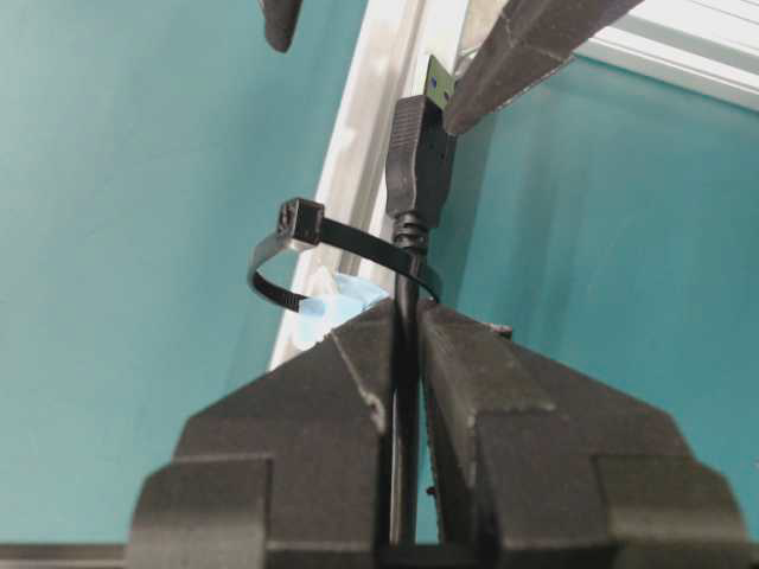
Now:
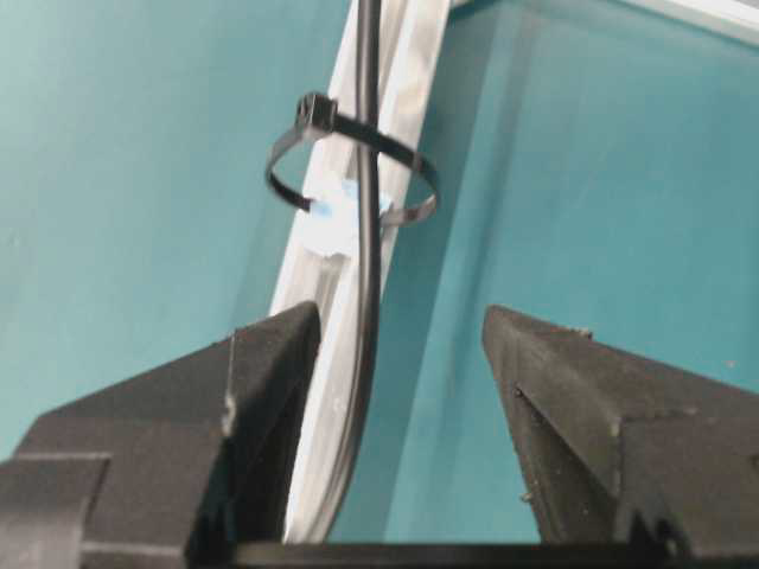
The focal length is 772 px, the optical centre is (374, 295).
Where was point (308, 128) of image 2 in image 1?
[291, 239]
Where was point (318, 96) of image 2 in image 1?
[302, 203]
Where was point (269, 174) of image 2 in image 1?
[253, 277]
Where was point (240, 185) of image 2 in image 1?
[224, 274]
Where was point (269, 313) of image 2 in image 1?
hidden
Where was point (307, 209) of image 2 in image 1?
[296, 308]
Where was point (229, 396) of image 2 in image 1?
on the gripper
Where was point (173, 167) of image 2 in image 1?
[151, 256]
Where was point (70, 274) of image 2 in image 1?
[35, 377]
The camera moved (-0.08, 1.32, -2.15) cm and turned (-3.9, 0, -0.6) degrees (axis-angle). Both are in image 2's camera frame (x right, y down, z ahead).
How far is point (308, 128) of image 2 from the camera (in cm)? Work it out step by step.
Same point in image 1: (291, 239)
Lens distortion: small
Without the rotation = (291, 239) rotated by (3.9, 0, 0.6) degrees = (291, 185)
Shift in y = 185 − 128 = 57 px
Pixels from centre = 185 − 295 = -110 px
Depth = (focal length × move down − pixels from centre × move ahead) / shift = (772 × 1.32 − (-110) × (-2.15)) / 57 = (1019.04 − 236.5) / 57 = 782.54 / 57 = 13.7 cm
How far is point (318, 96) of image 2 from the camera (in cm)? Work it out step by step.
Same point in image 1: (302, 203)
Lens distortion: small
Without the rotation = (302, 203) rotated by (3.9, 0, 0.6) degrees = (302, 148)
Shift in y = 148 − 96 = 52 px
Pixels from centre = 148 − 295 = -147 px
Depth = (focal length × move down − pixels from centre × move ahead) / shift = (772 × 1.32 − (-147) × (-2.15)) / 52 = (1019.04 − 316.05) / 52 = 702.99 / 52 = 13.5 cm
